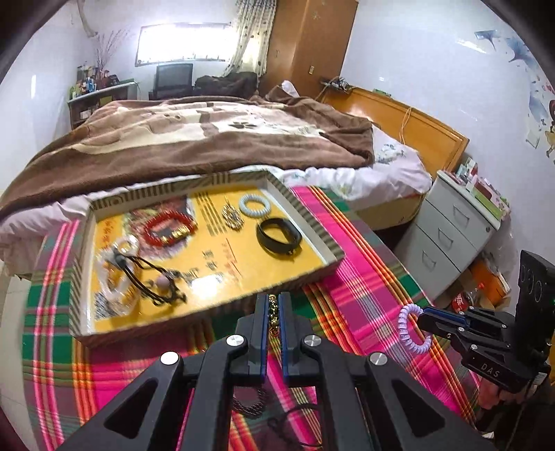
Q: Is the black wristband at 276,246 more than 10 cm in width?
A: No
Q: What's the camera depth reading for the brown blanket at 131,141 (cm)? Use a full sentence.
A: Looking through the camera, the brown blanket at 131,141 is about 57.4 cm away.
Q: Find the distance between the black wristband at 276,246 and the camera. I need it in cm. Use a full sentence.
A: The estimated depth of the black wristband at 276,246 from the camera is 27.8 cm.
